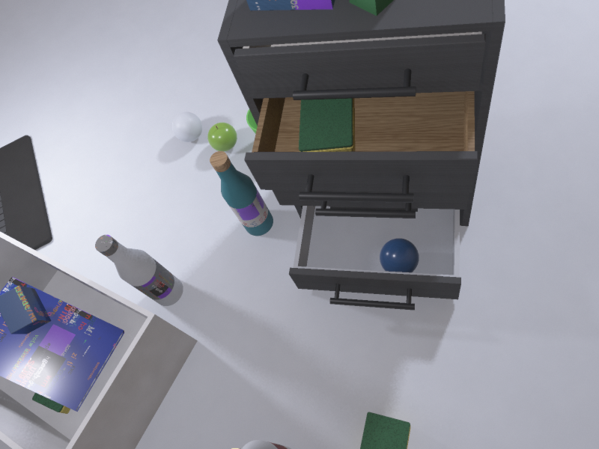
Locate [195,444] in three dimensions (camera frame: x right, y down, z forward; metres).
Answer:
(-0.176, 0.370, 0.842)

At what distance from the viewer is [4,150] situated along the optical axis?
1.251 m

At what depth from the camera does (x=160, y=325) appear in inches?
31.53

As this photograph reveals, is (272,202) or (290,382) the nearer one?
(290,382)

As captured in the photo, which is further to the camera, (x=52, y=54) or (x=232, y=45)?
(x=52, y=54)

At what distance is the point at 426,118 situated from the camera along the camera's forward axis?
0.688 m

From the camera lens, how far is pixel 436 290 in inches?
32.19

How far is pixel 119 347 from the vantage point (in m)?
0.949

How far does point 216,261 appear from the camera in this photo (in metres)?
0.991

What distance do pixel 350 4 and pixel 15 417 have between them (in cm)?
83.4

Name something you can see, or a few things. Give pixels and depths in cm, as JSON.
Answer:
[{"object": "box", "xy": [22, 310], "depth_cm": 83.5}, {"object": "sponge", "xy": [327, 126], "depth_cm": 67.7}, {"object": "bottle", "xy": [242, 196], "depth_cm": 87.0}, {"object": "ball", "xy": [399, 256], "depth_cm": 82.9}]

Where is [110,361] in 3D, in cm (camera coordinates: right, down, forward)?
(-35.6, 25.8, 94.0)

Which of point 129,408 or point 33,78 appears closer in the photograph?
point 129,408

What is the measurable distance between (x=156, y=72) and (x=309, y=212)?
62.8 centimetres

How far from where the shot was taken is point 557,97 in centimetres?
99.1

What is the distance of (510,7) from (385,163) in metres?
0.768

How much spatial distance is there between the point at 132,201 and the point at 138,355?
432 mm

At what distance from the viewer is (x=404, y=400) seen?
0.802m
